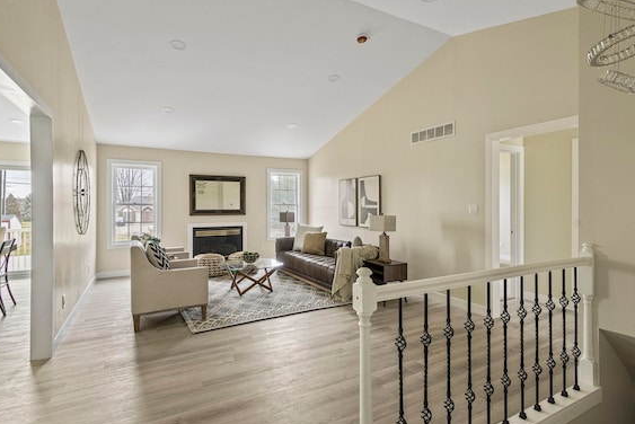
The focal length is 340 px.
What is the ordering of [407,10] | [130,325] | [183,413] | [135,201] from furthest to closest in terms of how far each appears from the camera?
[135,201] > [130,325] > [407,10] > [183,413]

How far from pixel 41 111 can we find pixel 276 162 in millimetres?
5368

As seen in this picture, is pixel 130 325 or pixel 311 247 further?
pixel 311 247

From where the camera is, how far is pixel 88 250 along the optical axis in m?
5.43

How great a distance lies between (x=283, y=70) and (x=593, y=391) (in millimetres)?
4586

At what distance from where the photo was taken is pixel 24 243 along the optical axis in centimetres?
667

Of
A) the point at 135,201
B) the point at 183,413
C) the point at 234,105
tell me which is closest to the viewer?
the point at 183,413

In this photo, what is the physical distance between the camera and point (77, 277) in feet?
14.6

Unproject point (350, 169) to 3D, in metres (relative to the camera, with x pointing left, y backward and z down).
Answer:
(-0.64, -6.64, -0.82)

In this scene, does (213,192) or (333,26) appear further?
(213,192)

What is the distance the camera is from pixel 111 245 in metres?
6.57

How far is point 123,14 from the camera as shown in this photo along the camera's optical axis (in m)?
3.43

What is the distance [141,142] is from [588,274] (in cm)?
693

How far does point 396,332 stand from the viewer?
362 cm

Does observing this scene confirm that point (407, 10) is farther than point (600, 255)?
Yes

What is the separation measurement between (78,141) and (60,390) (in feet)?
10.1

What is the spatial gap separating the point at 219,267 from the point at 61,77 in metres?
3.78

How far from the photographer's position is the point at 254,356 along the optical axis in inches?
120

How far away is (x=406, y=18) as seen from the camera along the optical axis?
356 centimetres

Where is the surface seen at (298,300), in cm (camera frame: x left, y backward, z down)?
(26, -480, 123)

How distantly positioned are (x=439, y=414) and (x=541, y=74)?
11.0 ft

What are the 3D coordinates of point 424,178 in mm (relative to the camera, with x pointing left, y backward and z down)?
(-1551, -4915, -480)

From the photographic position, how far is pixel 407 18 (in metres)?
3.57
